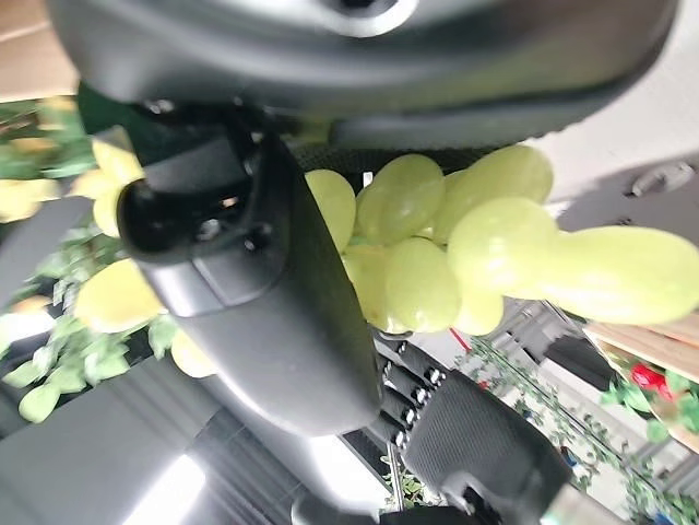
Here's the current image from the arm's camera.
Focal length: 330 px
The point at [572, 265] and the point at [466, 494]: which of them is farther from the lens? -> the point at [466, 494]
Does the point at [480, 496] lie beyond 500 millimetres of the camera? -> no
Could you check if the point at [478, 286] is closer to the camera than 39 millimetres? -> no
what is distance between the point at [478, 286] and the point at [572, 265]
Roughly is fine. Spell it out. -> twenty-one millimetres
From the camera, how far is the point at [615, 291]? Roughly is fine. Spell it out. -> sixty-one millimetres
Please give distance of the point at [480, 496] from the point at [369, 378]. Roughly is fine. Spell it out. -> two hundred thirteen millimetres
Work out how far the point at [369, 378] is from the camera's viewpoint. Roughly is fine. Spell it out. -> eighty millimetres
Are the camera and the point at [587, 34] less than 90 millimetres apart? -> yes
